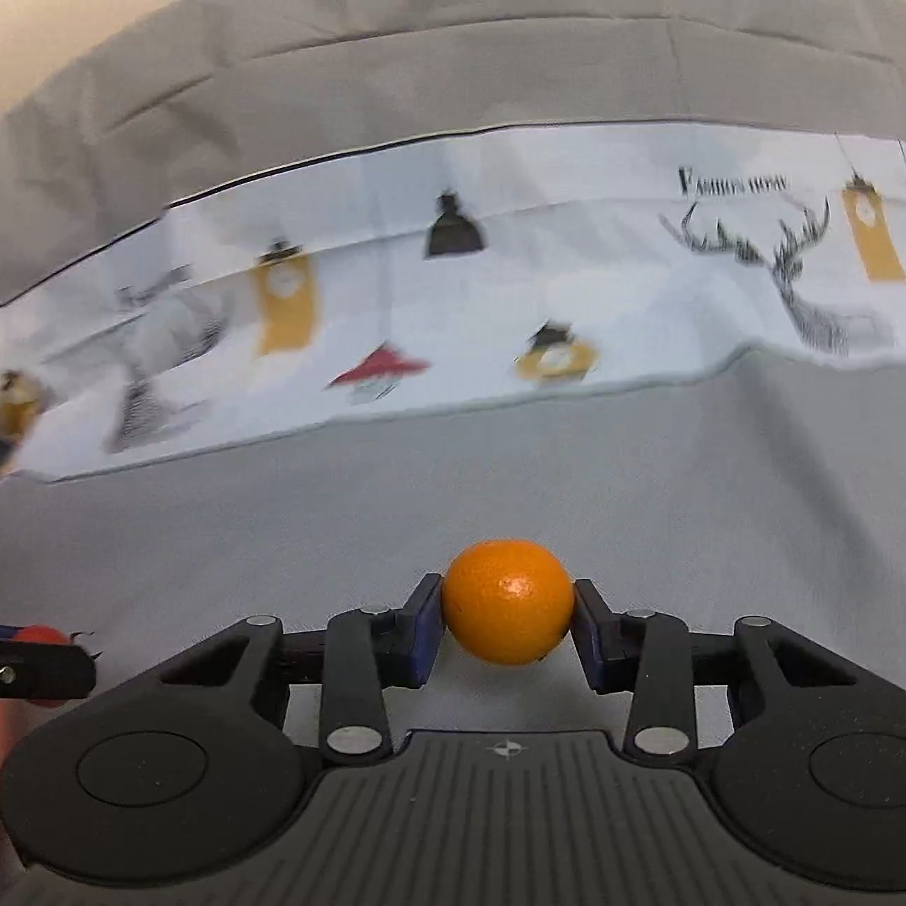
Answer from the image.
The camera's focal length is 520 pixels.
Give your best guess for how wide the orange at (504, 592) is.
3.3 cm.

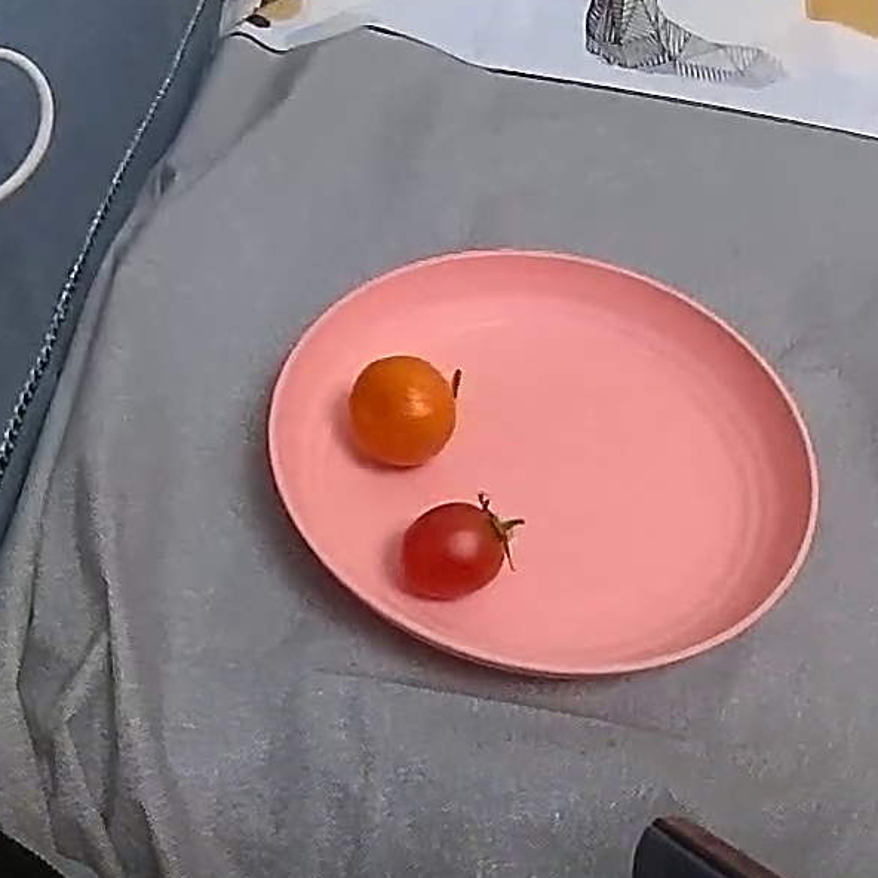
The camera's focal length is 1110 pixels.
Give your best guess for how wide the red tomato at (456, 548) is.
3.2 cm.

